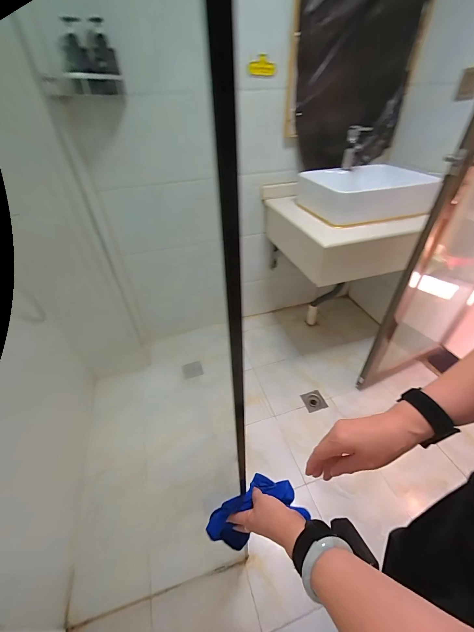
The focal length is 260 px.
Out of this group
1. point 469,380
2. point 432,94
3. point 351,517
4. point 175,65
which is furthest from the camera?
point 432,94

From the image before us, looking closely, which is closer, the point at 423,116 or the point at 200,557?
the point at 200,557

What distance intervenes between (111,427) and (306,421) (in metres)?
0.915

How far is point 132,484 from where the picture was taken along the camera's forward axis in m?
1.077

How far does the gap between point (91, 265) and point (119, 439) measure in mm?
802

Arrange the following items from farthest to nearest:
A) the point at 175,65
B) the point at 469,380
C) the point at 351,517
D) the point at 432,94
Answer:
the point at 432,94
the point at 351,517
the point at 175,65
the point at 469,380

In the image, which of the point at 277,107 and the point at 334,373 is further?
the point at 334,373

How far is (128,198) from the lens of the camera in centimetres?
111.5

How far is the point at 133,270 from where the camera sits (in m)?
1.349

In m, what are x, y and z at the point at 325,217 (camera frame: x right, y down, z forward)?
(0.378, -0.422, 1.120)

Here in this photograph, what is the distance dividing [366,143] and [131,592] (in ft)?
6.396

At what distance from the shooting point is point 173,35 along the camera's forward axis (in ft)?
2.333

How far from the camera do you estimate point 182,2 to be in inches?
22.21

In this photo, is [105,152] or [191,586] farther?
[105,152]

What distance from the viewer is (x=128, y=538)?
37.14 inches

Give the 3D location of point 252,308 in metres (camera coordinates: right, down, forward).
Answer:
(0.104, -0.050, 1.798)

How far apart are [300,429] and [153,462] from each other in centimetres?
67.5

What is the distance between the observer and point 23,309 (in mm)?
1158

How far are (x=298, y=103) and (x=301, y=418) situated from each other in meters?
1.361

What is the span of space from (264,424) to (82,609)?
2.752 ft

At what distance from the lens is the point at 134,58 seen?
34.49 inches

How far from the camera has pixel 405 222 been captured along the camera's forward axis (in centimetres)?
103.7

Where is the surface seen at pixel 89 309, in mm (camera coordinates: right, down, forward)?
(-744, -35, 1325)
